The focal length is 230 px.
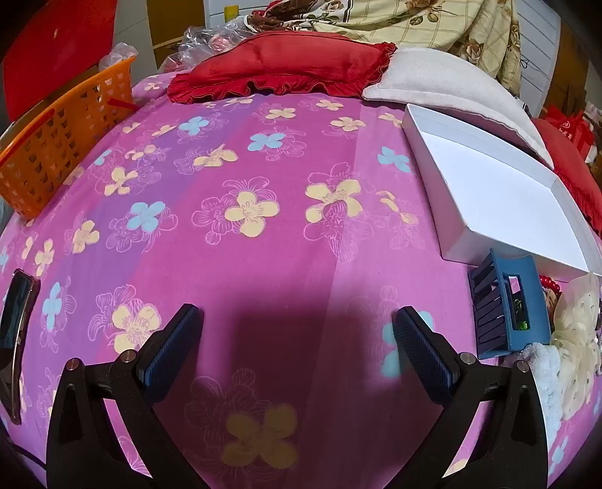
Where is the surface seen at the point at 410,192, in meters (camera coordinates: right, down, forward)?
(0.092, -0.043, 0.169)

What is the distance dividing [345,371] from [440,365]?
0.047m

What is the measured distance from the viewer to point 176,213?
154 millimetres

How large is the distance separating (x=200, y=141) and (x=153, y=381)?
228 millimetres

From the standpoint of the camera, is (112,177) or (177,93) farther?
(177,93)

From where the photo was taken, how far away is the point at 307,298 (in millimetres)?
119

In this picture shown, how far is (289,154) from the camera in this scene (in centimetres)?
19.5

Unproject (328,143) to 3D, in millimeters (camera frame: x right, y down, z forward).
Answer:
(30, -98, 207)

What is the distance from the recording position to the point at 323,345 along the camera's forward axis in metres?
0.105

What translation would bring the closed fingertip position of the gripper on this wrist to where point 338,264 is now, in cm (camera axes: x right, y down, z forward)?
(2.4, -2.4, 0.1)

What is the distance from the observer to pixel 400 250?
0.449ft

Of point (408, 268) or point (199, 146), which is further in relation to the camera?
point (199, 146)

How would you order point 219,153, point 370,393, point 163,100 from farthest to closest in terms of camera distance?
point 163,100
point 219,153
point 370,393

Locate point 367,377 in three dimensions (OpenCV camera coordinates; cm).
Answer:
(3.3, 6.3, 9.5)

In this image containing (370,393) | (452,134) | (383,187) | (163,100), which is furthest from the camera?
(163,100)

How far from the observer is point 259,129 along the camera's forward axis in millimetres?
224

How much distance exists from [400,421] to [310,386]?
0.050m

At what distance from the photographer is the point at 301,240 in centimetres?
14.1

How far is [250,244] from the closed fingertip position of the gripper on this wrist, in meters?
0.046

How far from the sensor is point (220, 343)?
104mm

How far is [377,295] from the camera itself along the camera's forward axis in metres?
0.120

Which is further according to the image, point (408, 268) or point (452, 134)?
point (452, 134)

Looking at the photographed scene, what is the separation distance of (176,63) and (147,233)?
711mm

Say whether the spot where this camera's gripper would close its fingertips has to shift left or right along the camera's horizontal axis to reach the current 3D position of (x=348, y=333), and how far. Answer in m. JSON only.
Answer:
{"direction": "right", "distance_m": 0.026}

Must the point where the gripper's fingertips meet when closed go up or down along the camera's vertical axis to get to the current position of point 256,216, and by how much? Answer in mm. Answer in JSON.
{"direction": "up", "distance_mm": 54}

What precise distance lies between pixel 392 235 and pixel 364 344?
7.5 centimetres

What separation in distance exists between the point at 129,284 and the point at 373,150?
9.13 inches
